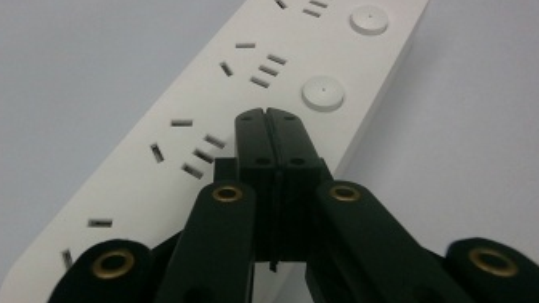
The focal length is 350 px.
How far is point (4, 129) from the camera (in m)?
0.168
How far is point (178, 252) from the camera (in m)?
0.060
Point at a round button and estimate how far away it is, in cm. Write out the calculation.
Pixel: (321, 95)
Endpoints: (302, 93), (344, 93)
Span in pixels = 344 - 302 = 42 px
Actual span ≈ 1.4 cm
Depth = focal length · actual span / span in pixels = 350 · 1.4 / 42 = 11.7 cm
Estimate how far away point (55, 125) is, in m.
0.166
